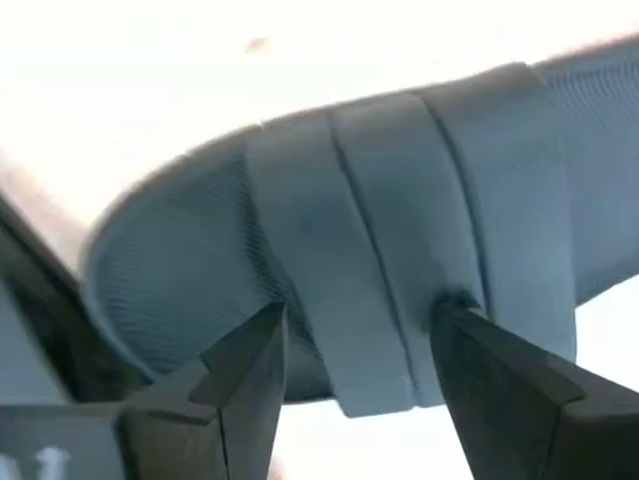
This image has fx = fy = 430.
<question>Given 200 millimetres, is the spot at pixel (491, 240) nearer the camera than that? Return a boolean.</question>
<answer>True</answer>
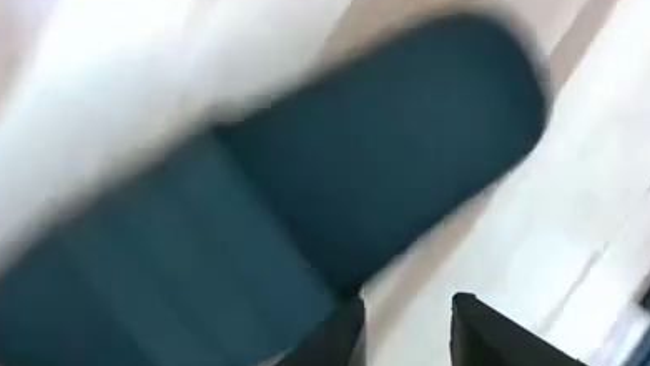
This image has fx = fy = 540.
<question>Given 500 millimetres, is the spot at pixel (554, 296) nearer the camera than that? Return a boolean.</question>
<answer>True</answer>
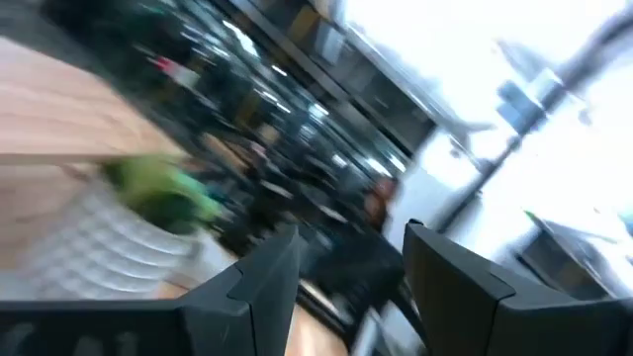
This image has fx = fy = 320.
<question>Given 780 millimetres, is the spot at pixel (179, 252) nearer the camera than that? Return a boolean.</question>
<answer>True</answer>
